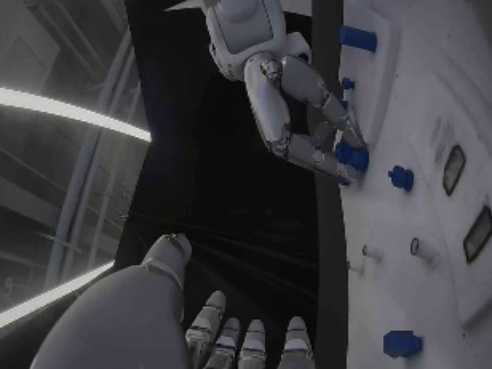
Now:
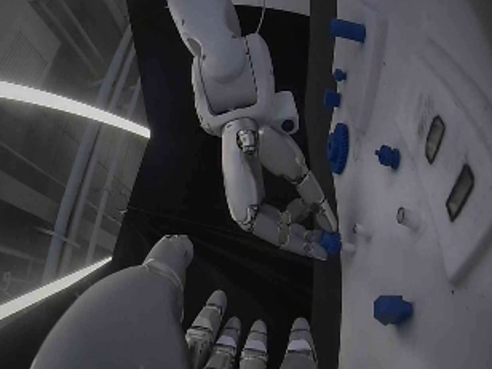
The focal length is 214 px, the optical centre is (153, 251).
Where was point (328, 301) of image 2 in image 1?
[332, 314]
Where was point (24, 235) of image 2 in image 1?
[26, 241]
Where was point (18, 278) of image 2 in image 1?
[20, 284]
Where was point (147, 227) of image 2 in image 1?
[149, 232]
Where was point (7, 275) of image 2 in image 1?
[9, 281]
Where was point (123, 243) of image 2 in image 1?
[125, 248]
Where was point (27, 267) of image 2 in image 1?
[29, 273]
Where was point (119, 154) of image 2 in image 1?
[119, 157]
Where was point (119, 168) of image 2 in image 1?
[120, 172]
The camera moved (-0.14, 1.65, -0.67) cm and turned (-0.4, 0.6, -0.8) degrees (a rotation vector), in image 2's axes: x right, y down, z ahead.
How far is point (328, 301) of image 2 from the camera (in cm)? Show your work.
Same point in image 1: (332, 314)
Lens distortion: too large to triangulate
Depth ≈ 24.9 cm
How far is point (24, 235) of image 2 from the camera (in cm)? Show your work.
Same point in image 1: (26, 241)
Lens distortion: too large to triangulate
Depth ≈ 205.5 cm
